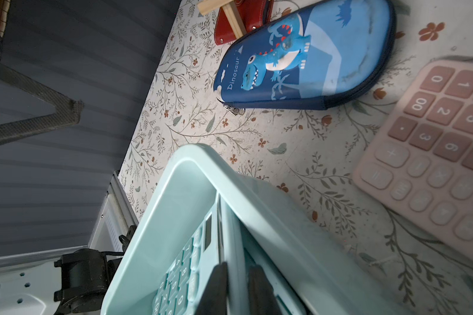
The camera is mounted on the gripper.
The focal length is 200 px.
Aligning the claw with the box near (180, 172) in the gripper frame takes 4.8 cm left and 1.3 cm up.
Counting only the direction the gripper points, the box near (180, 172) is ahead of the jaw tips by 7.1 cm.
